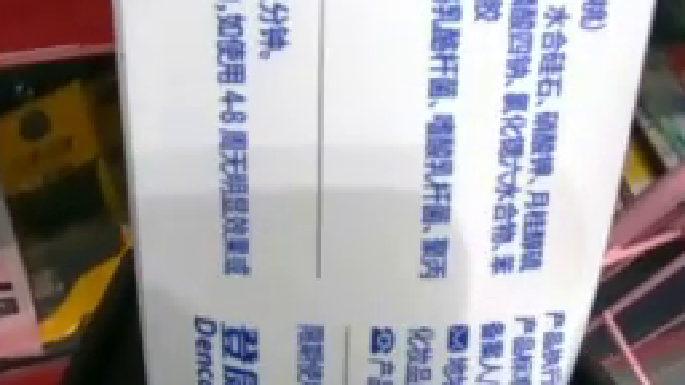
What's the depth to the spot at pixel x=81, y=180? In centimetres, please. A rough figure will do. 74 centimetres
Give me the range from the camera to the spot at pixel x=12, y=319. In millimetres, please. 649 millimetres
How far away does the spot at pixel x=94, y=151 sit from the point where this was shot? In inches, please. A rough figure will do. 30 inches
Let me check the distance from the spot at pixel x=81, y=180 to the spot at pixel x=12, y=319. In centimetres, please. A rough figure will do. 14 centimetres
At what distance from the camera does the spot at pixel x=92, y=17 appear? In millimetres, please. 353 millimetres
